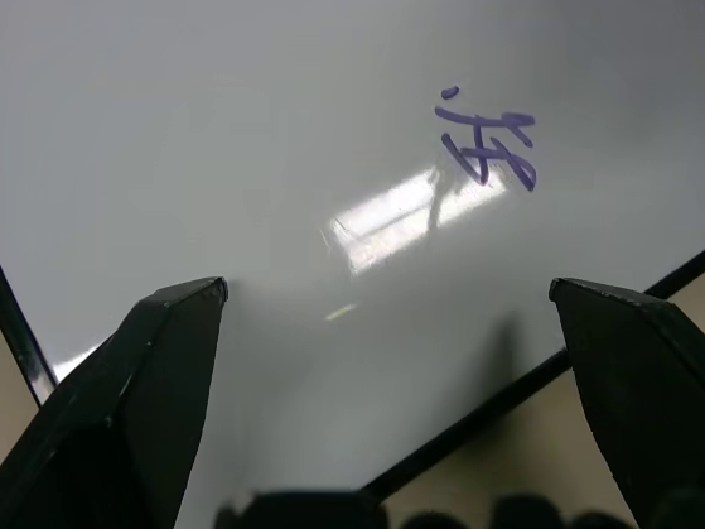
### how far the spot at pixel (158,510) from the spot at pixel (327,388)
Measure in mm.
~49 mm

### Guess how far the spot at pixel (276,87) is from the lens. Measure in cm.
It's roughly 12.7 cm from the lens.

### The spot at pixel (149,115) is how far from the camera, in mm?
Around 122 mm.

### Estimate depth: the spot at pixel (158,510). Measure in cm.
It's 6.9 cm away.

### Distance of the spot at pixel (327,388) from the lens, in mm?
That's 113 mm.

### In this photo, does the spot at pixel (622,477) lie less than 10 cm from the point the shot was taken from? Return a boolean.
true

